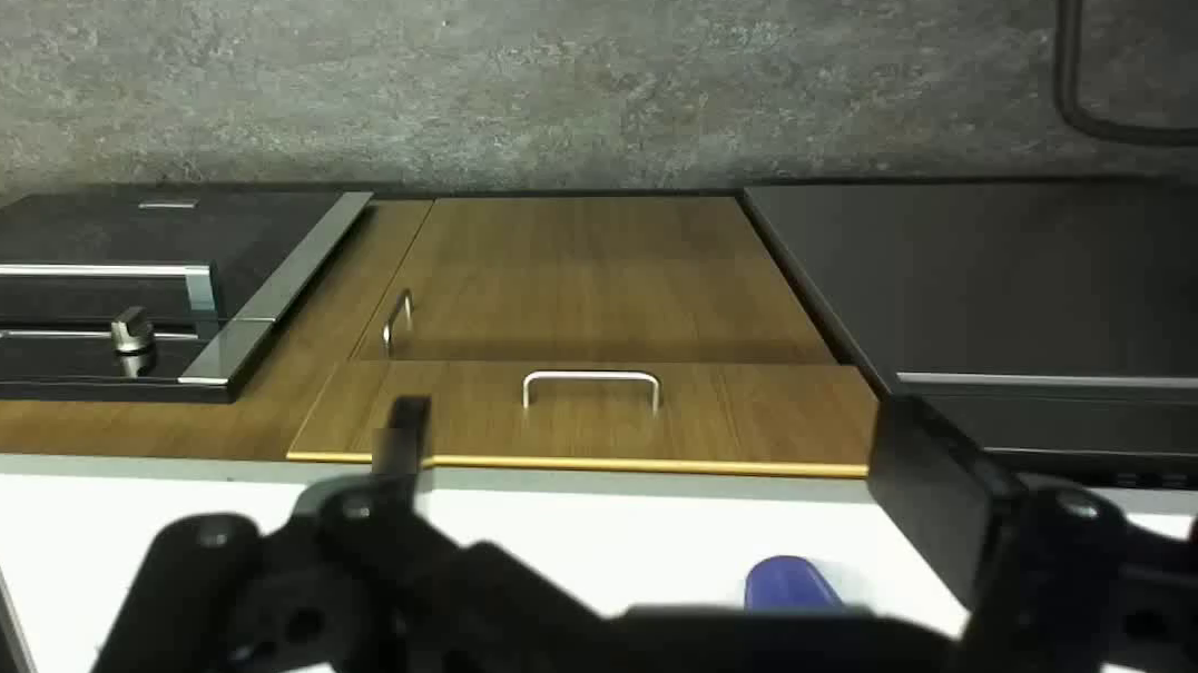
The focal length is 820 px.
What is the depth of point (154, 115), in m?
1.325
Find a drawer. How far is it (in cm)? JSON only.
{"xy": [601, 278], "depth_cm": 91.1}
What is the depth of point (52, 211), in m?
1.166
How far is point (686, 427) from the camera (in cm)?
61.3
